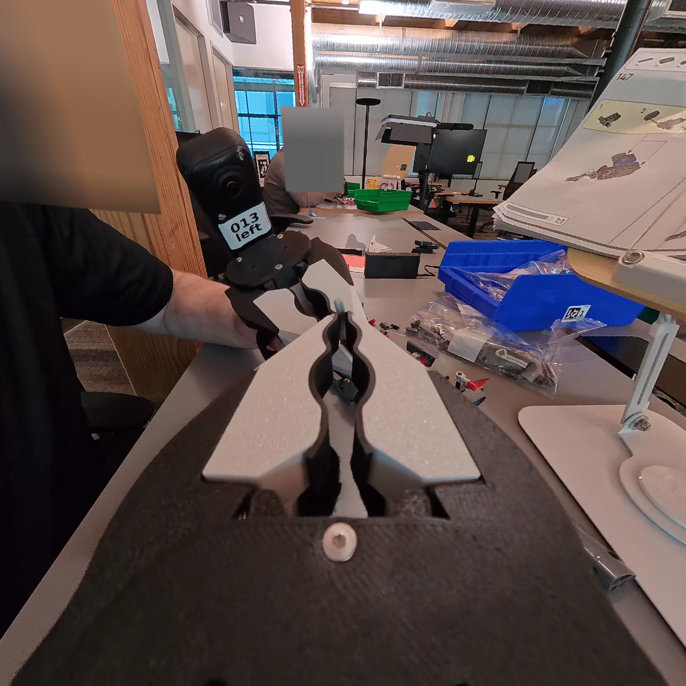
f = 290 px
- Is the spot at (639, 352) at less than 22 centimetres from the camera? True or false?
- False
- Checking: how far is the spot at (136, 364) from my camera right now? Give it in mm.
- Roughly 673 millimetres
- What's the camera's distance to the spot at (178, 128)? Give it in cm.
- Roughly 363.9 centimetres
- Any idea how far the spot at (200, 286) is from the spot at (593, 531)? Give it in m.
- Roughly 0.492 metres
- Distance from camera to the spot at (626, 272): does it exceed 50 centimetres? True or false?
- False
